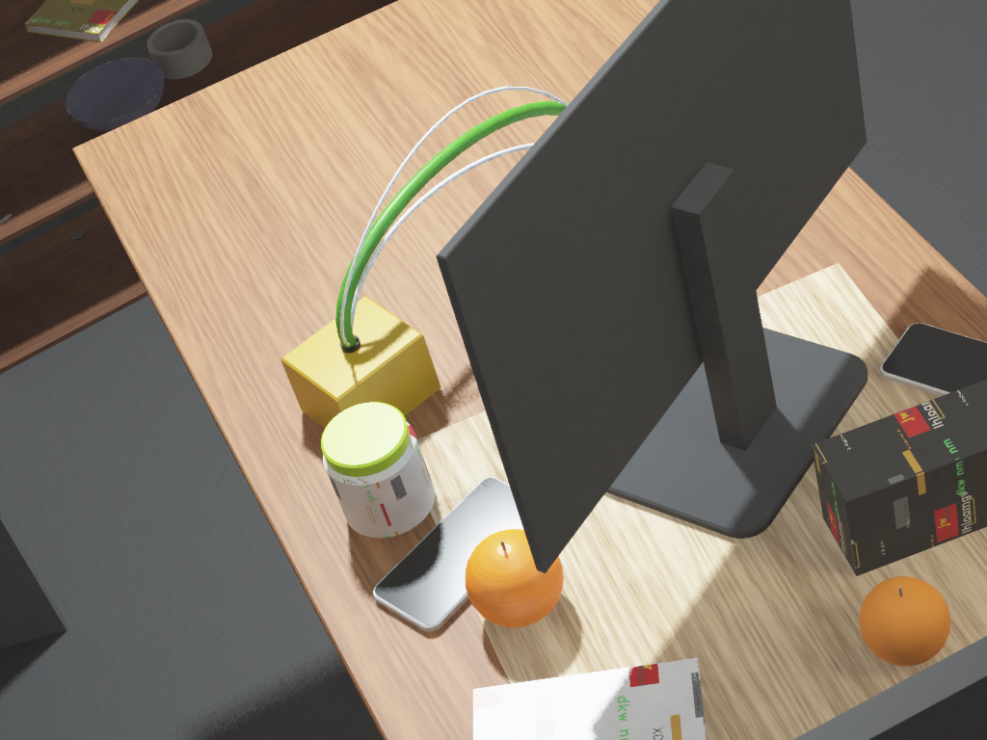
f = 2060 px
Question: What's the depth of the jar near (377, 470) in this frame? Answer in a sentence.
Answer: The distance between the lens and the jar near (377, 470) is 172 cm.

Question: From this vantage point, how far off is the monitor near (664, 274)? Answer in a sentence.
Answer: The estimated depth of the monitor near (664, 274) from the camera is 160 cm.

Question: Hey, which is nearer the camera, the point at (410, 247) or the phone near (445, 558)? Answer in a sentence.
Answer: In this photo, of the point at (410, 247) and the phone near (445, 558), the one closer to the camera is the phone near (445, 558).

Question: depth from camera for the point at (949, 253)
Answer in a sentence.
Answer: The estimated depth of the point at (949, 253) from the camera is 298 cm.

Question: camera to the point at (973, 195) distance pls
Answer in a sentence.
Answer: The camera is separated from the point at (973, 195) by 306 cm.

